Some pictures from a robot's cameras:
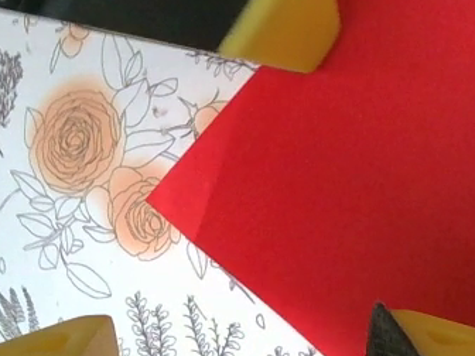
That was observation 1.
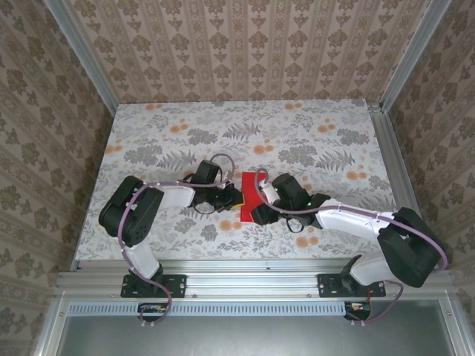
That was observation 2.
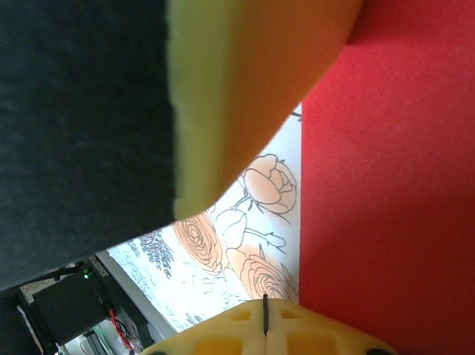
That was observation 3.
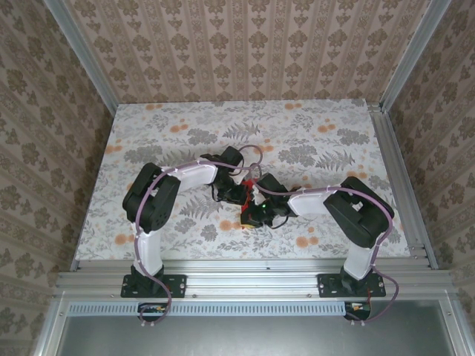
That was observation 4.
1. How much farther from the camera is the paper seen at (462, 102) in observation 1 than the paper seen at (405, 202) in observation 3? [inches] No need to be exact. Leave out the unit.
4
